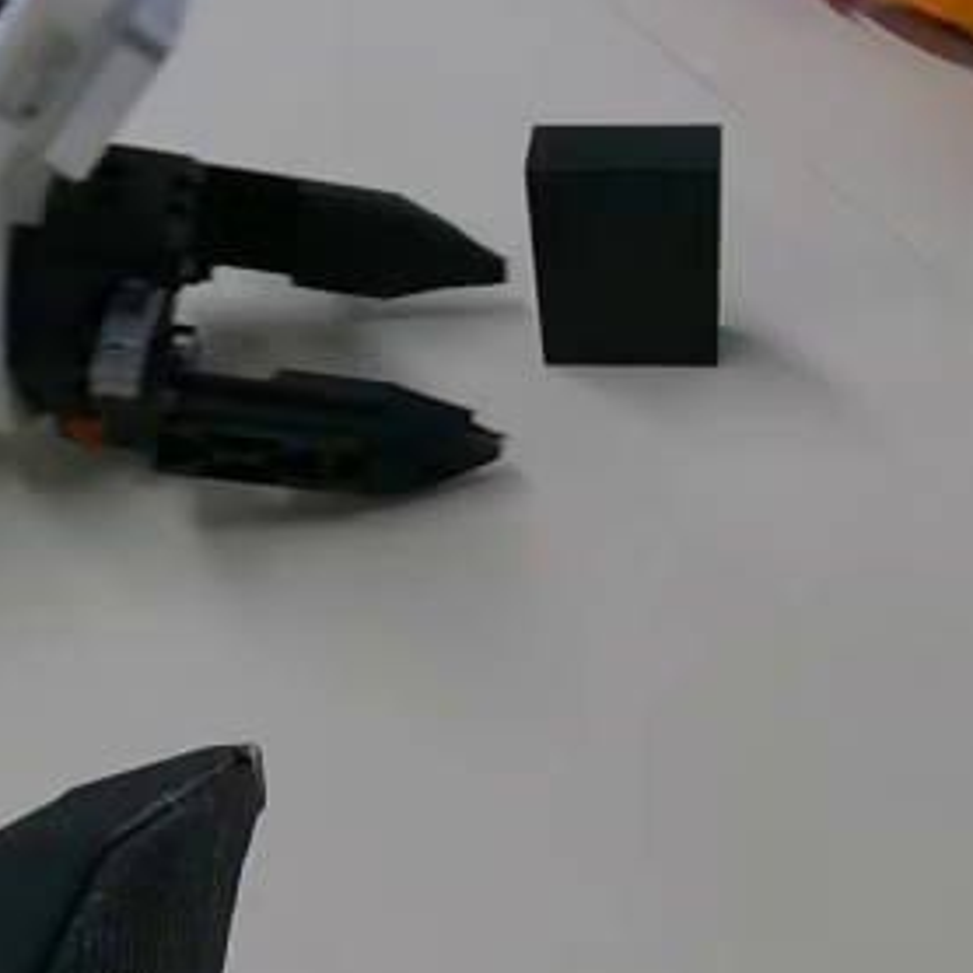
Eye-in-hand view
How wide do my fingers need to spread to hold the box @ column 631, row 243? 4.3 centimeters
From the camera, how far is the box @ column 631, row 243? 32.0 centimeters
